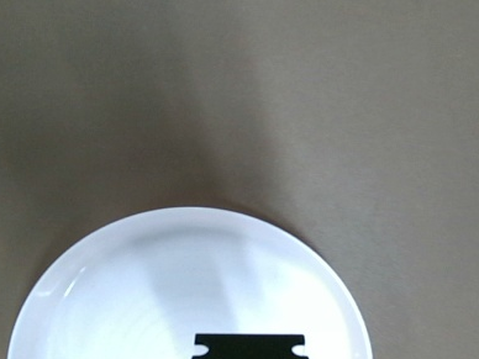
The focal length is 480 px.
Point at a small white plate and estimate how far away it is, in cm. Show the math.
Position in the image: (111, 320)
Endpoints: (10, 345), (360, 317)
Size in the image = √((360 - 10)² + (345 - 317)²) = 351 px
Real size ≈ 17.5 cm
Depth = focal length × real size / size in the image = 480 × 17.5 / 351 = 23.9 cm
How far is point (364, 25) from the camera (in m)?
0.235
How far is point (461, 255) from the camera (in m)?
0.262
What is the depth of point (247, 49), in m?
0.233
